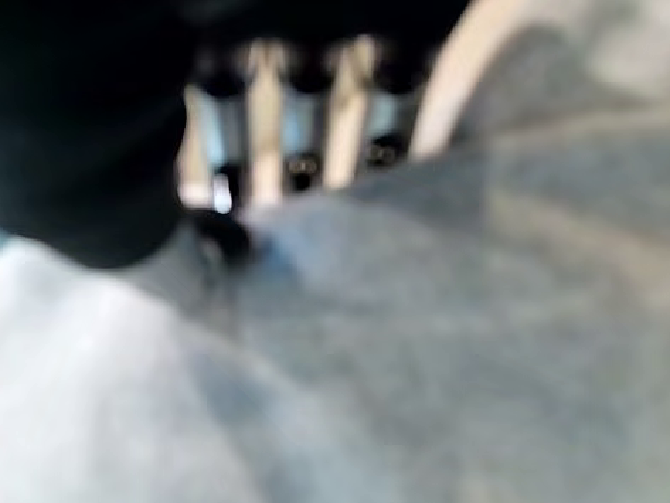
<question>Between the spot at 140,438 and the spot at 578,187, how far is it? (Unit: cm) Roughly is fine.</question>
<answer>11 cm</answer>
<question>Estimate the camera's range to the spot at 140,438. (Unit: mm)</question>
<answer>96 mm</answer>
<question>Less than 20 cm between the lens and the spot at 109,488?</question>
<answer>Yes</answer>
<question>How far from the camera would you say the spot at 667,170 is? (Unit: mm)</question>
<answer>94 mm</answer>
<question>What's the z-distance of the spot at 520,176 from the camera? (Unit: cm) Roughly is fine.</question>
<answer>10 cm</answer>
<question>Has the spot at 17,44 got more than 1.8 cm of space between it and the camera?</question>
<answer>Yes</answer>
